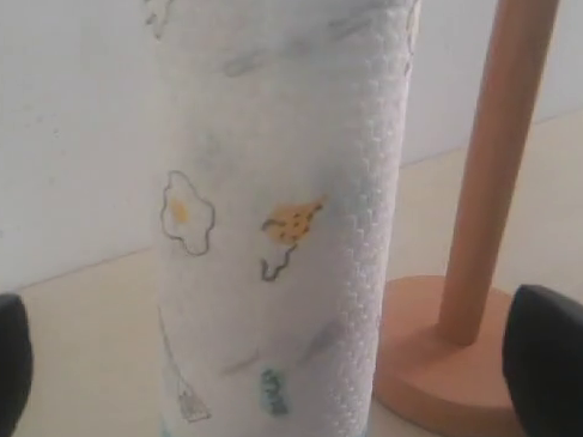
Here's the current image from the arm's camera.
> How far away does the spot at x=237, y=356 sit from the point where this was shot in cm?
Approximately 17.5 cm
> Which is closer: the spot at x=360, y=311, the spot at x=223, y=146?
The spot at x=223, y=146
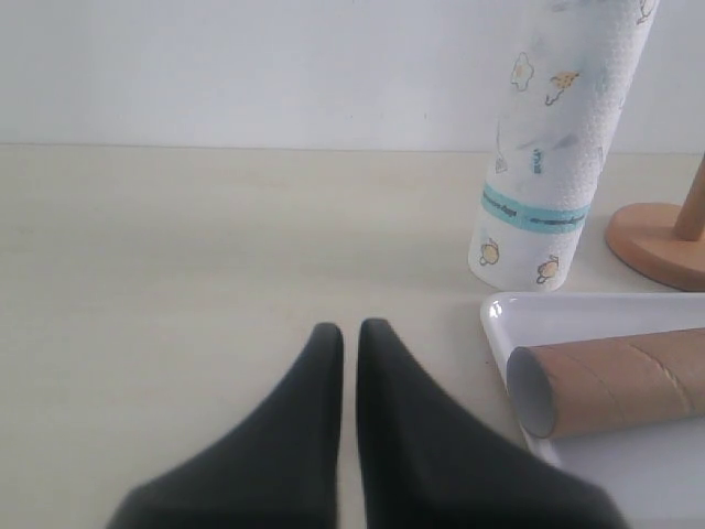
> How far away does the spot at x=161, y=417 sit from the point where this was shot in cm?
Approximately 31.7 cm
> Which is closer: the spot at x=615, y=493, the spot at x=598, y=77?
The spot at x=615, y=493
